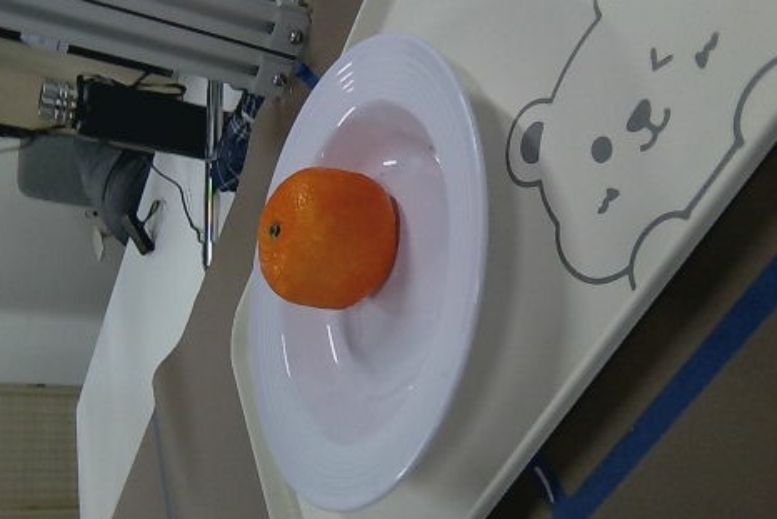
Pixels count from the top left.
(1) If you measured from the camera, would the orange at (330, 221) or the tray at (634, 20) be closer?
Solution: The tray is in front.
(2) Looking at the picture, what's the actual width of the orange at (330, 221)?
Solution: 7.0 centimetres or so.
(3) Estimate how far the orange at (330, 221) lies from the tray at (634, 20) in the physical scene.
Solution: About 15.9 centimetres, straight-line.
